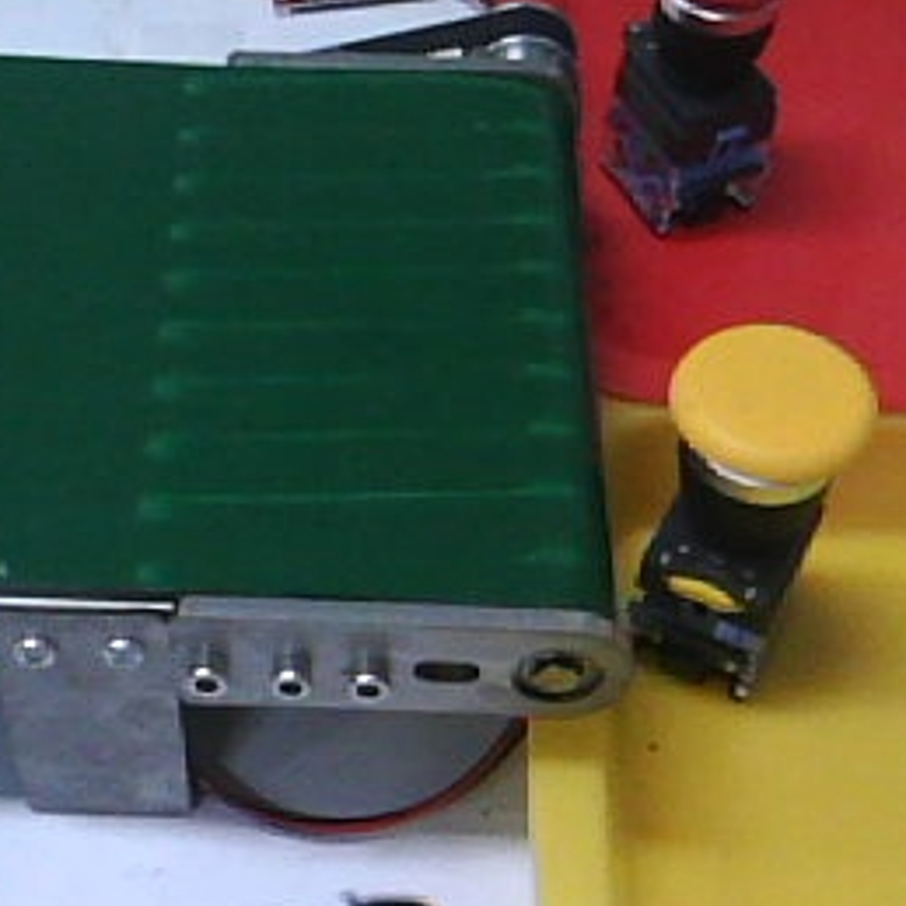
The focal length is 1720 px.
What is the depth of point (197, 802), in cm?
35.4
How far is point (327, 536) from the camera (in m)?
0.307
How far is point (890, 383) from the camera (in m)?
0.385
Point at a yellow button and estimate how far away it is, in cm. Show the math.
Location: (771, 404)
Endpoints: (678, 372), (867, 435)
Size in the image = √((867 - 678)² + (435 - 372)²) = 199 px
Actual size ≈ 3.6 cm
Distance = focal length × actual size / size in the image = 1720 × 3.6 / 199 = 31.1 cm
